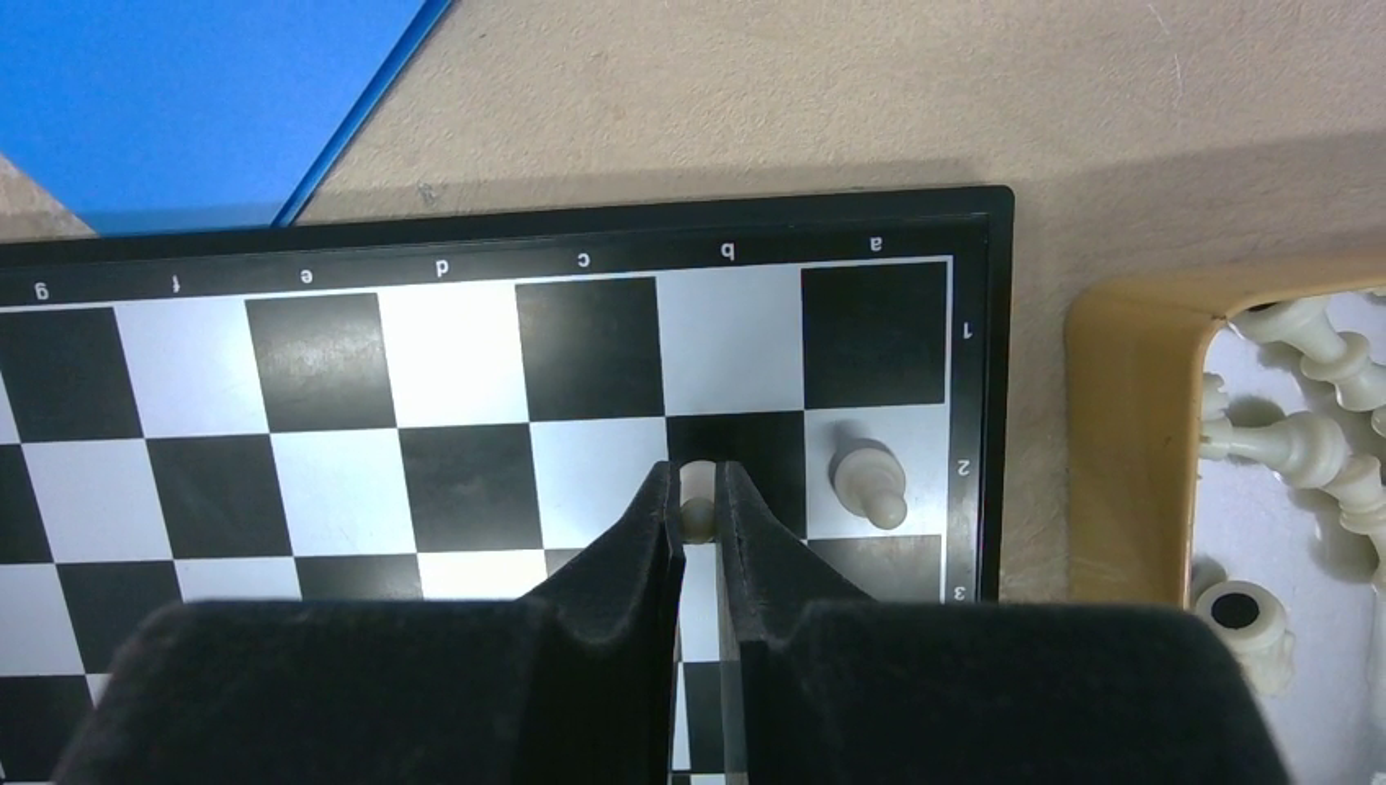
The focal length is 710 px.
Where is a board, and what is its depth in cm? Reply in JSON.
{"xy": [329, 412], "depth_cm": 16.6}
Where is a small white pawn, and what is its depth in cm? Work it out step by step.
Pixel: (868, 478)
Edge pixels: (837, 465), (906, 502)
Size in pixels = √((906 - 837)² + (502 - 465)²) = 78 px
Real size ≈ 1.7 cm
Distance from the camera = focal length × real size / size in pixels = 710 × 1.7 / 78 = 15.5 cm
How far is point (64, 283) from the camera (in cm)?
16.2
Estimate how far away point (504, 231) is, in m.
0.155
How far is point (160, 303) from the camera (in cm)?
16.1
